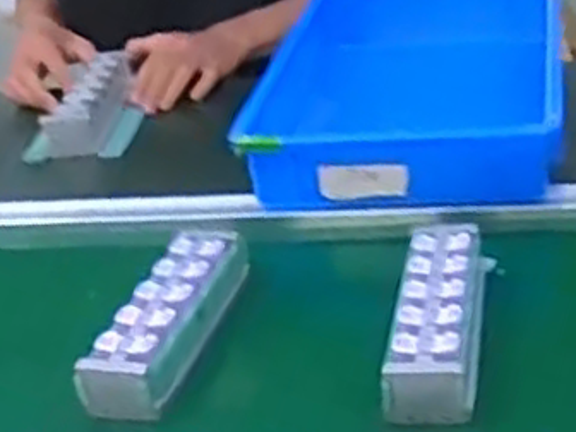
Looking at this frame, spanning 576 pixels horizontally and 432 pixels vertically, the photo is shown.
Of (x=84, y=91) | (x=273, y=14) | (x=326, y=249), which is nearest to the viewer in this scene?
(x=326, y=249)

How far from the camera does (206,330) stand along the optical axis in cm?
85.8

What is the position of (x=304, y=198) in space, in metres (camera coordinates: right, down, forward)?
(0.015, -0.017, 1.008)

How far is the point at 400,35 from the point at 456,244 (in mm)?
497

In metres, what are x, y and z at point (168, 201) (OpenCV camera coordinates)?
(-0.113, -0.014, 1.048)

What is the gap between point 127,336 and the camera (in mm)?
800

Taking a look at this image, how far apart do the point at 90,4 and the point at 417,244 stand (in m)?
0.879

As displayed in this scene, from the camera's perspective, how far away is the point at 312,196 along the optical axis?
3.297 ft

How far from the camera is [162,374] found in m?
0.783

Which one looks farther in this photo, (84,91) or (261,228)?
(84,91)

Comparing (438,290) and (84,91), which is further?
(84,91)

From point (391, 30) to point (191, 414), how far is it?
1.660 ft

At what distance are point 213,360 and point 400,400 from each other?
47.2cm

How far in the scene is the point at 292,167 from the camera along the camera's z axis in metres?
1.001

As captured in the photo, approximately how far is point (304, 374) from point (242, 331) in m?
0.081

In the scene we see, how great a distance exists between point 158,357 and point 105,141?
0.451 metres

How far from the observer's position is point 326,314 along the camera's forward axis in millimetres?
1152

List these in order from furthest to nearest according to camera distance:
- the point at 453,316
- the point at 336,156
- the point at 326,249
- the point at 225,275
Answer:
1. the point at 326,249
2. the point at 336,156
3. the point at 225,275
4. the point at 453,316

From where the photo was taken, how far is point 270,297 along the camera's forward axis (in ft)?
3.803

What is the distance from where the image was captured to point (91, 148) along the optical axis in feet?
3.889

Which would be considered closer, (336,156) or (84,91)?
(336,156)

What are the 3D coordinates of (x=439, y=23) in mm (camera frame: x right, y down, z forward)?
(181, -230, 1284)

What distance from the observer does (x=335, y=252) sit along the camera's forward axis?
1140 millimetres
